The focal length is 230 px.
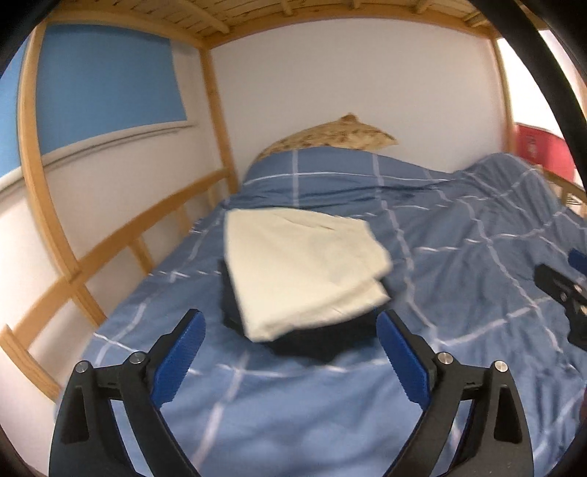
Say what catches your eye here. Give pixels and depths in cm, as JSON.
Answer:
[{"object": "bed", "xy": [458, 257], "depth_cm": 47.7}, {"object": "dark garment", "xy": [312, 341], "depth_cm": 31.7}]

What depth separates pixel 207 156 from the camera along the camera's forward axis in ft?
3.924

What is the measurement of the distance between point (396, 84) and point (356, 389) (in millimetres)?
1361

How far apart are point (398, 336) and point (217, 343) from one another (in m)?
0.377

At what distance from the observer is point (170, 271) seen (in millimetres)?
619

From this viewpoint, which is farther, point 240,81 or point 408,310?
point 240,81

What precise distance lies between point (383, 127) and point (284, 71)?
2.077 ft

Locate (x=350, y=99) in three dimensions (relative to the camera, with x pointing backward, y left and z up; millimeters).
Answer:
(-1001, -321, 809)

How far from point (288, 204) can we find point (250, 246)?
1.785 ft

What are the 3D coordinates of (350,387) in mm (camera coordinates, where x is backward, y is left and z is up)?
(-280, -88, -203)

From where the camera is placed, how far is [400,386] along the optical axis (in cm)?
26.1

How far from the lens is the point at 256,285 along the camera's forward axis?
281mm

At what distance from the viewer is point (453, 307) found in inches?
14.36

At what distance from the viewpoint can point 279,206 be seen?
844 mm

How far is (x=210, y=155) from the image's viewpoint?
4.034 feet

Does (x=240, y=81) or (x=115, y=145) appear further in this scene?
(x=240, y=81)

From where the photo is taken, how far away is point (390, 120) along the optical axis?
100.7 cm

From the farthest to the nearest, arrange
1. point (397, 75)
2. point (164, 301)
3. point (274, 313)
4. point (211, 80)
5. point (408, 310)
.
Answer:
point (211, 80) → point (397, 75) → point (164, 301) → point (408, 310) → point (274, 313)
